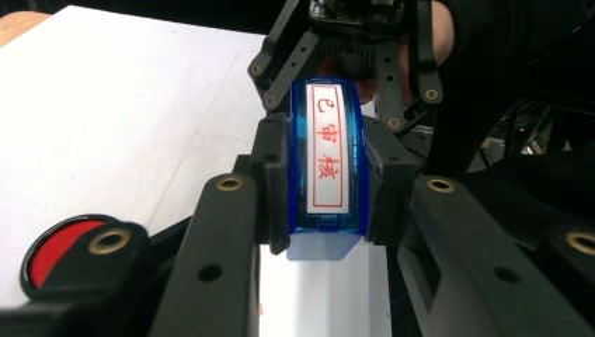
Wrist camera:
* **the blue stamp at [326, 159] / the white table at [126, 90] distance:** 35 cm
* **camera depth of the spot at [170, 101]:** 36 cm
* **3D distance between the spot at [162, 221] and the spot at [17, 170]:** 15 cm
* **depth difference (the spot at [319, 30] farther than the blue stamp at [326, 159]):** 7 cm
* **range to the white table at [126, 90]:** 36 cm
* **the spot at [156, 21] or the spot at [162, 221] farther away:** the spot at [156, 21]
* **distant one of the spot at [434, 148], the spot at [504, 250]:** the spot at [434, 148]
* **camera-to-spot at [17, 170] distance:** 27 cm
